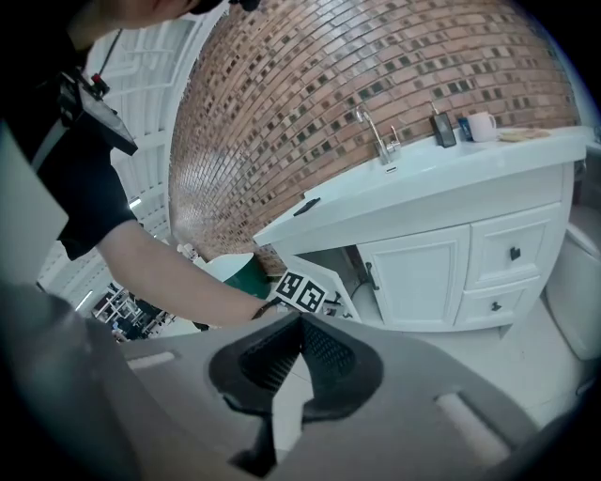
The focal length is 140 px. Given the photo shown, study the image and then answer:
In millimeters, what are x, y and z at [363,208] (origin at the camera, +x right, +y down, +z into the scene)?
(132, -71, 285)

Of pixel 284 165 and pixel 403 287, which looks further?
pixel 284 165

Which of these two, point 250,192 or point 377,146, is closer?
point 377,146

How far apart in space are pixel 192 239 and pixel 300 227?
3.553 meters

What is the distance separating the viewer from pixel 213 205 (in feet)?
5.051

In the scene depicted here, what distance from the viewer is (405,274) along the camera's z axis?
1.184ft

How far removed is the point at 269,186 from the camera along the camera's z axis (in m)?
1.004

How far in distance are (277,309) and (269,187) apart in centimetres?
94.5

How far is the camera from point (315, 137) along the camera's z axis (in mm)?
665

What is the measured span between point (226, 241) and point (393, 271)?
2044 mm

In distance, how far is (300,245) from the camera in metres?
0.508

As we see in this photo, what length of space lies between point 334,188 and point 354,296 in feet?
1.971

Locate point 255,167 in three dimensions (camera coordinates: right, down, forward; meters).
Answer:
(-0.340, -0.549, 0.962)

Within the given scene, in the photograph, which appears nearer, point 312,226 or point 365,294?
point 312,226

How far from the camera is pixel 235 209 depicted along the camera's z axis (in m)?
1.382

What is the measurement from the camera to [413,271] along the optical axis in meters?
0.341

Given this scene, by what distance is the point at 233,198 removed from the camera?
1.294m

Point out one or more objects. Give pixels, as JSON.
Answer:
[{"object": "open door", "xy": [318, 270]}]
